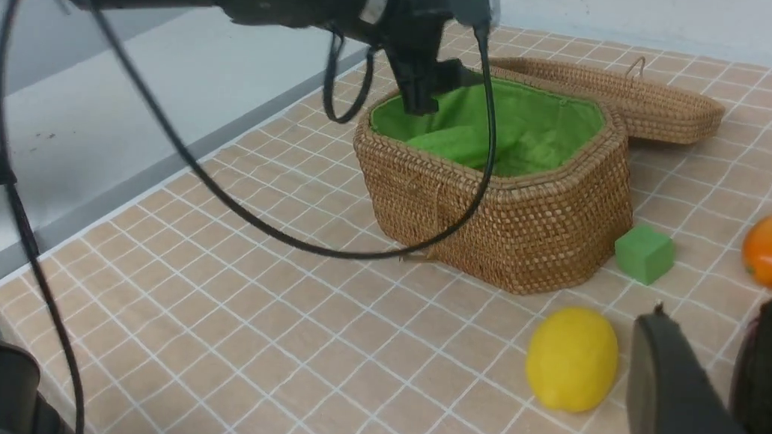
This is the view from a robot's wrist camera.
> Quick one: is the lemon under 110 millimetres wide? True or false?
True
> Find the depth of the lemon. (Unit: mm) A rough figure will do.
Approximately 494 millimetres
